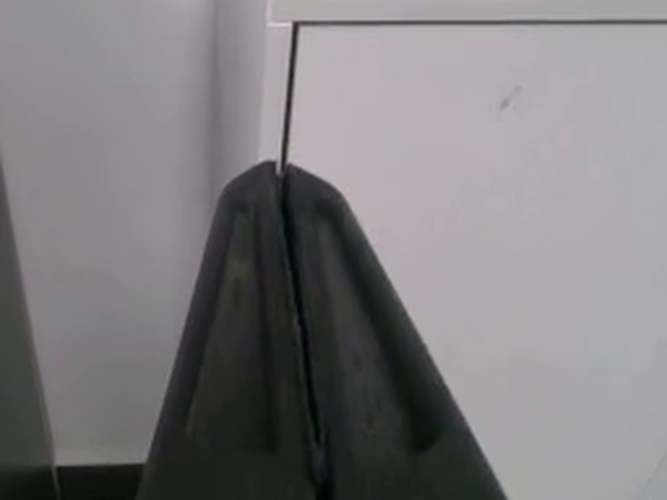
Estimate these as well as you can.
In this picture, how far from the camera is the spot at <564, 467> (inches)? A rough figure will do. 20 inches
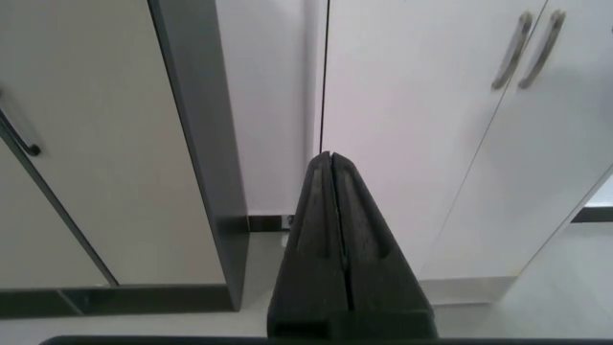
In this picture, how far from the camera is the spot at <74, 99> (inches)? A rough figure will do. 14 inches
